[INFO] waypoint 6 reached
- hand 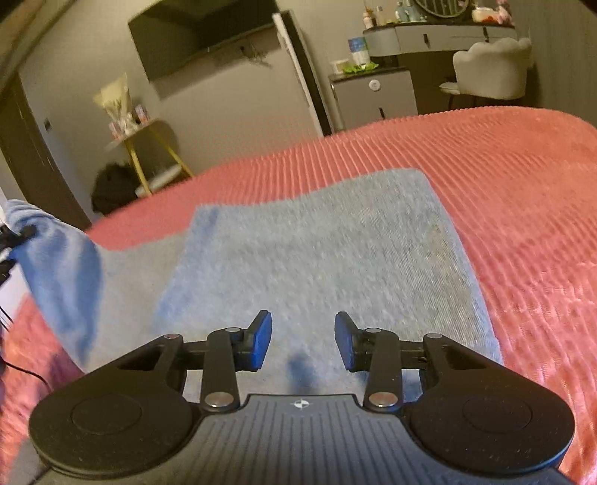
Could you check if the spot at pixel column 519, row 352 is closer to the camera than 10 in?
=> yes
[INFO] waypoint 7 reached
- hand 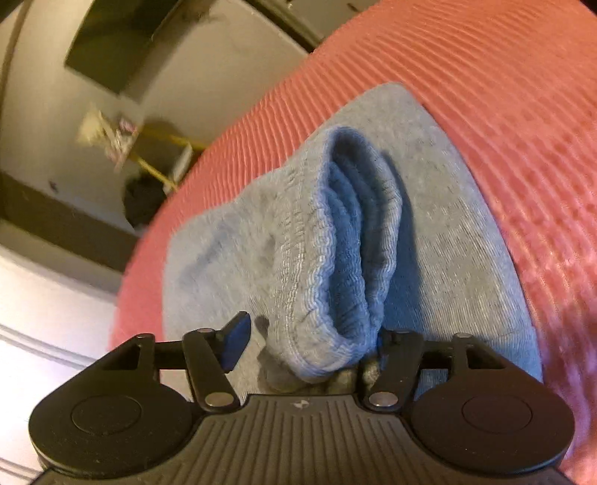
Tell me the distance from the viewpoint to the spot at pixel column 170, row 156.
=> around 80.4 in
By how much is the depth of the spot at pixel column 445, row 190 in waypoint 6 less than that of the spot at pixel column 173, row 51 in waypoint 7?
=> 42.2 in
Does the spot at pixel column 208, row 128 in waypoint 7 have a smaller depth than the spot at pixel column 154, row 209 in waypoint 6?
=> no
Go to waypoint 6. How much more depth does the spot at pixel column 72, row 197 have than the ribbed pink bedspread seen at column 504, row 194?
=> around 75.8 in
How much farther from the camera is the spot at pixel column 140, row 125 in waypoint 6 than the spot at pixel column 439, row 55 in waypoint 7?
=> 53.1 in
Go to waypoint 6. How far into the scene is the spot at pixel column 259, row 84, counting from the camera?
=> around 67.2 in
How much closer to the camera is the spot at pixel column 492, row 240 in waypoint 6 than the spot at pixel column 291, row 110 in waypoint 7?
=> 5.9 in
